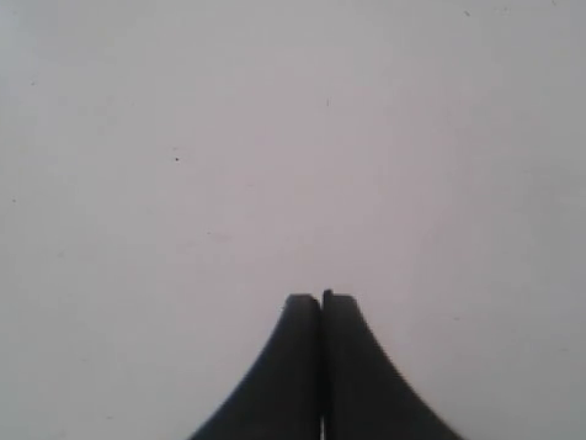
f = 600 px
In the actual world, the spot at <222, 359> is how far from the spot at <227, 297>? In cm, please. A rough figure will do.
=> about 3 cm
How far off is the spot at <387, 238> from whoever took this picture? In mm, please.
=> about 273 mm
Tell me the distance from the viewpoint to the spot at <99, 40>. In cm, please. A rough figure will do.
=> about 39 cm
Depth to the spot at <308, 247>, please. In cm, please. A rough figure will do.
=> about 27 cm
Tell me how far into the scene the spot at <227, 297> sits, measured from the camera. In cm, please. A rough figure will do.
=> about 26 cm
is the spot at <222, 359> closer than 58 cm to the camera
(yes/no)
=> yes
